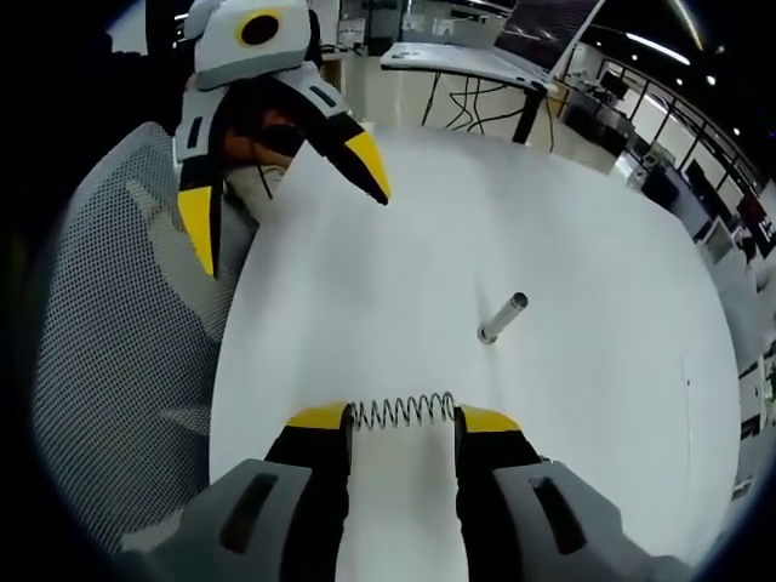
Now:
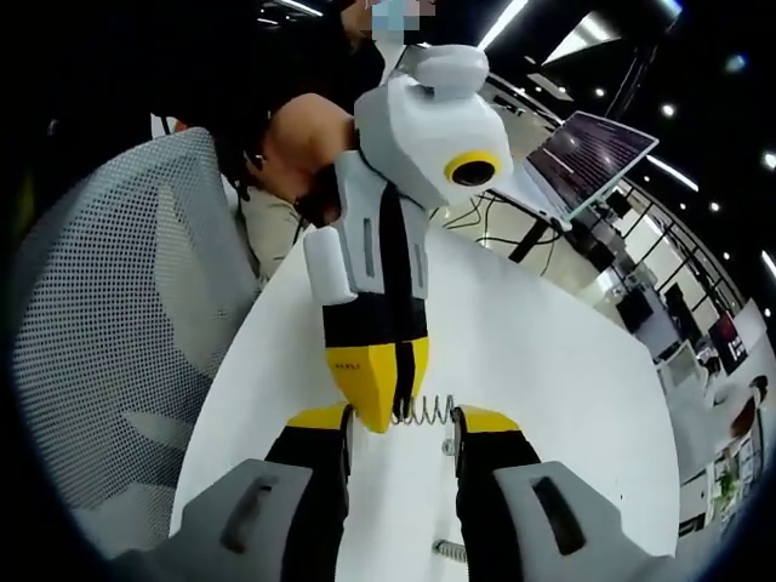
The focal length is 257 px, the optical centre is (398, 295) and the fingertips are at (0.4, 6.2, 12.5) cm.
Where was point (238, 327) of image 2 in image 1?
[236, 283]
